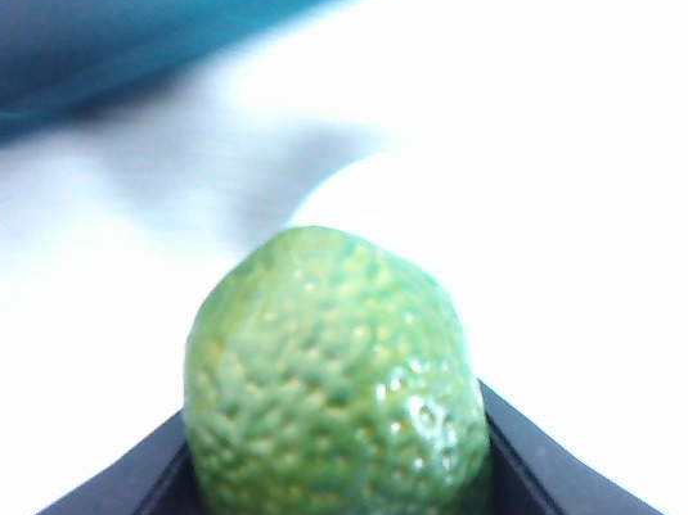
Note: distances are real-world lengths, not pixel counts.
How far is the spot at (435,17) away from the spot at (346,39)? About 51 millimetres.
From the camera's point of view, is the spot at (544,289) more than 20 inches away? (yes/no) No.
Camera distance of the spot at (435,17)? About 294 millimetres.
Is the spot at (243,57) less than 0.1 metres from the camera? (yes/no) No.
